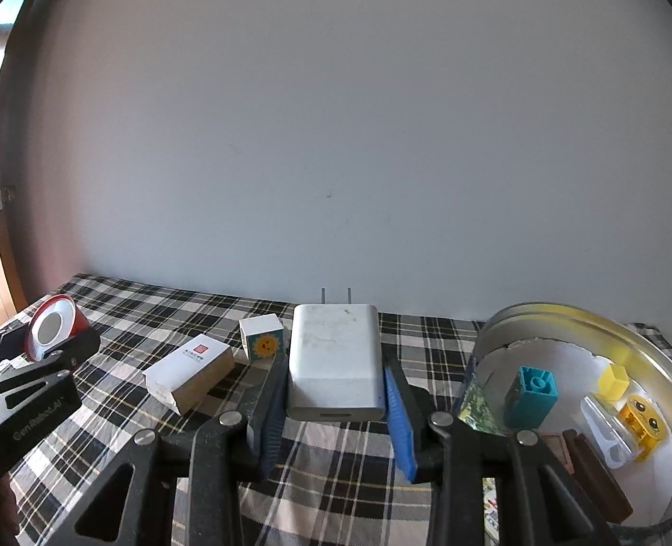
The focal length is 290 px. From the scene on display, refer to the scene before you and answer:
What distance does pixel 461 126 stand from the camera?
26.6 centimetres

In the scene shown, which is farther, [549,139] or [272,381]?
[549,139]

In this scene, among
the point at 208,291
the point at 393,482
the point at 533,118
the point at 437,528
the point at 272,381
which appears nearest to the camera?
the point at 437,528

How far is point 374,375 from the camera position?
97 mm

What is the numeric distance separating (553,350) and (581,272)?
0.446 feet

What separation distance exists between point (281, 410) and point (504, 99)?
1.150ft

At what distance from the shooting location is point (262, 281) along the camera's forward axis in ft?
1.213

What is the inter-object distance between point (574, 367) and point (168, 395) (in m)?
0.388

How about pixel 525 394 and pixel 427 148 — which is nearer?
pixel 525 394

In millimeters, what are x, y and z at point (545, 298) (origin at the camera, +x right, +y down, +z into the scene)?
(280, 31, 317)

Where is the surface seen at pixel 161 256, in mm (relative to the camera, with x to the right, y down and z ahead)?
(-261, -28, 384)

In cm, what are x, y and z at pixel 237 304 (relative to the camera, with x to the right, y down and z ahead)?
(-12.7, 3.9, 36.0)

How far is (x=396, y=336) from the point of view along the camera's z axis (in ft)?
1.014

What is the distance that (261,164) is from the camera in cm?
31.8

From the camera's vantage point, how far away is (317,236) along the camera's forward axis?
1.111 feet

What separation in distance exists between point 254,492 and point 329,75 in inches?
14.83

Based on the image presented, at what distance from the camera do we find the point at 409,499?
13.6 centimetres

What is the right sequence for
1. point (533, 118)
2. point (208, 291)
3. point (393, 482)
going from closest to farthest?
point (393, 482), point (533, 118), point (208, 291)

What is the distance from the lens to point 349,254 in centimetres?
34.0

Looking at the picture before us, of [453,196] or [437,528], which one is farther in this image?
[453,196]

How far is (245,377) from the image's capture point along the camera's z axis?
239 millimetres

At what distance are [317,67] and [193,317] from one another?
325 millimetres

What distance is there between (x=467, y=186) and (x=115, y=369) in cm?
41.6
